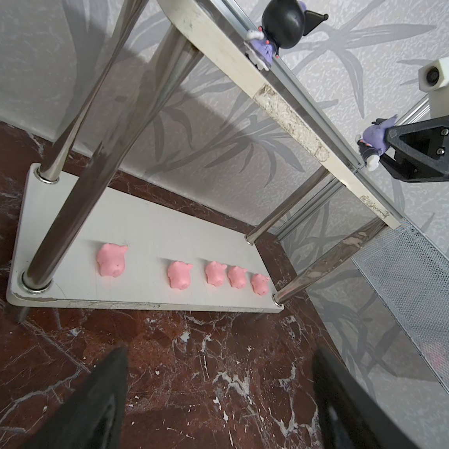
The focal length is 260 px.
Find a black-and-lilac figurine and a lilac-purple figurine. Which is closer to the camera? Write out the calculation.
Black-and-lilac figurine: at (288, 21), depth ≈ 21.1 cm
Lilac-purple figurine: at (372, 144), depth ≈ 32.1 cm
Depths: 21.1 < 32.1
Answer: black-and-lilac figurine
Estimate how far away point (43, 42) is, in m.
0.447
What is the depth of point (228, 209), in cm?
89.5
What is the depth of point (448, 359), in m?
0.620
